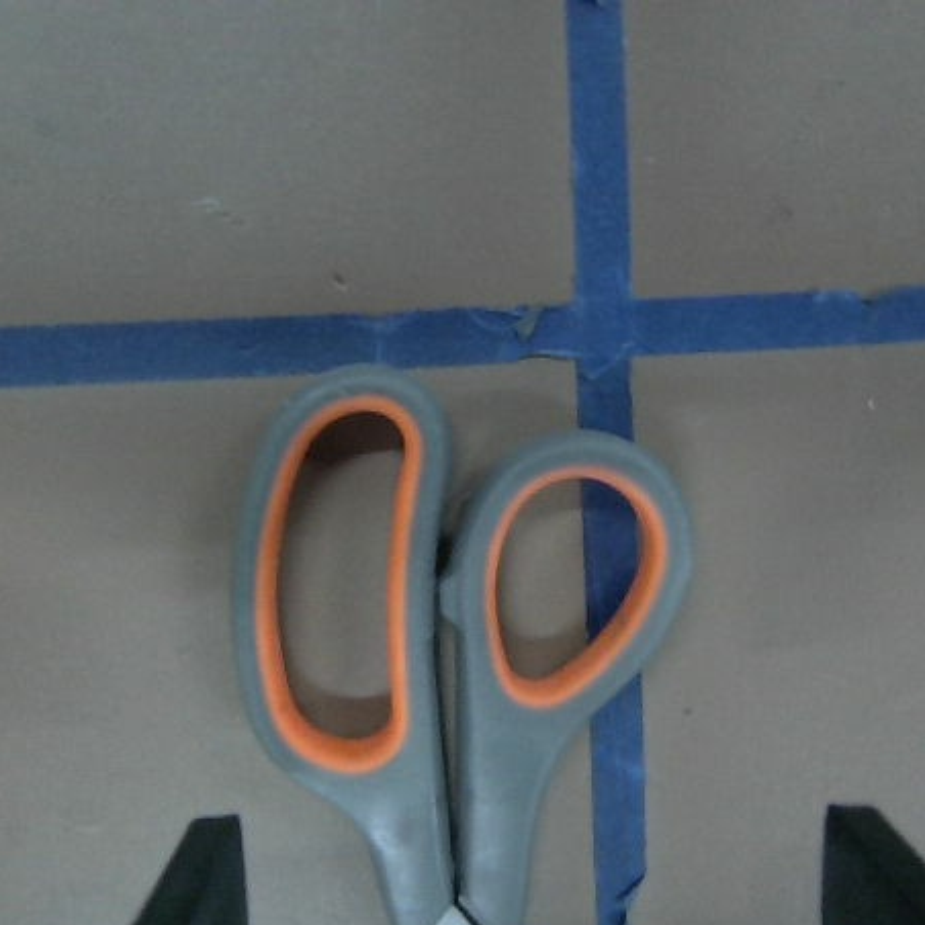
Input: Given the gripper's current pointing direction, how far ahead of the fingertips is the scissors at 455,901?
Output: 0.010 m forward.
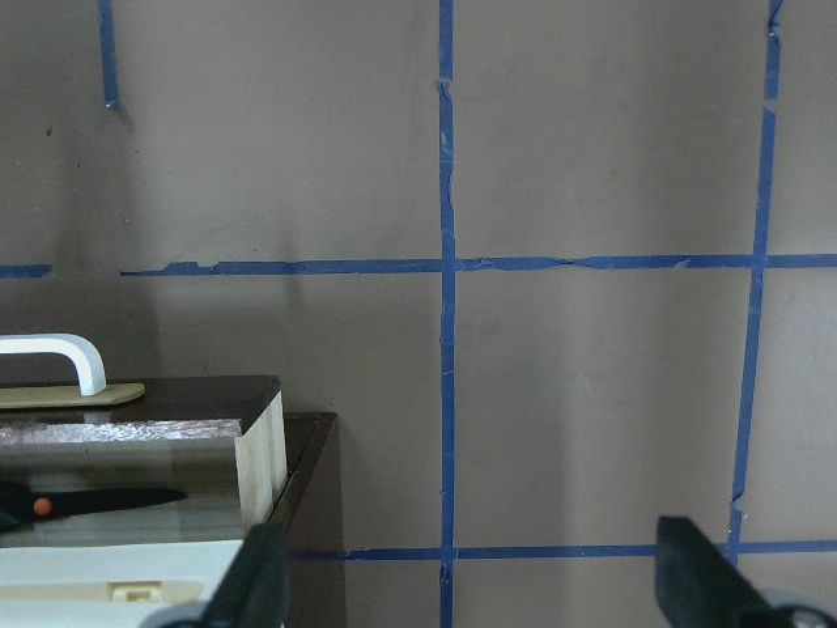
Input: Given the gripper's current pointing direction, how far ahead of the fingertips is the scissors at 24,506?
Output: 0.185 m forward.
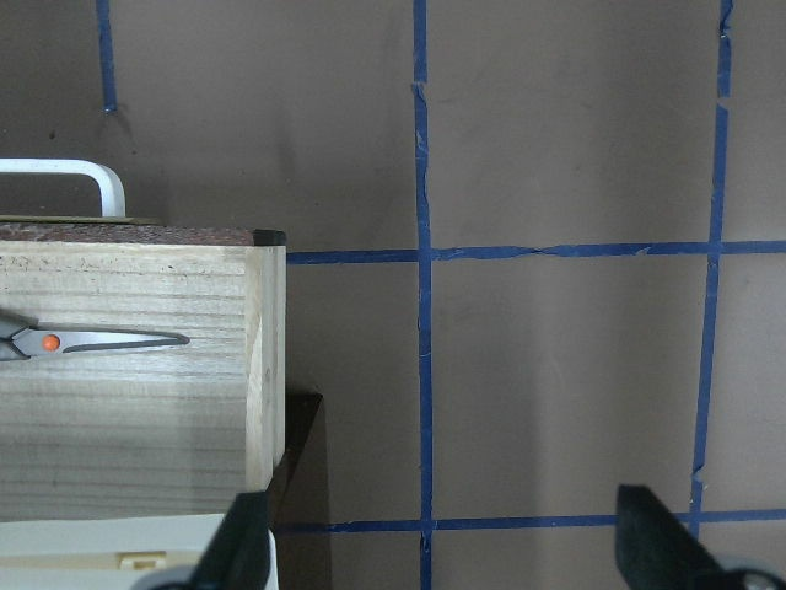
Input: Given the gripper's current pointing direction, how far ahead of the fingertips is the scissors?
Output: 0.190 m forward.
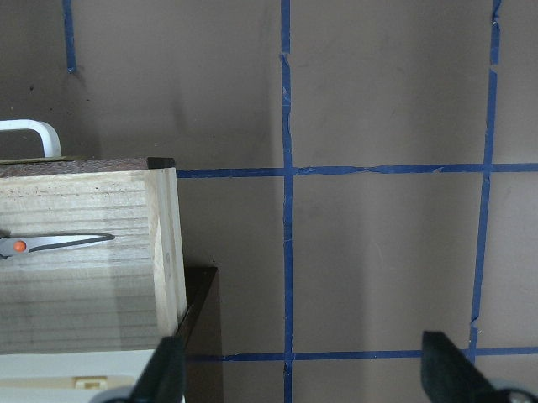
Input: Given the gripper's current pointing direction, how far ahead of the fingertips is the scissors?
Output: 0.192 m forward.
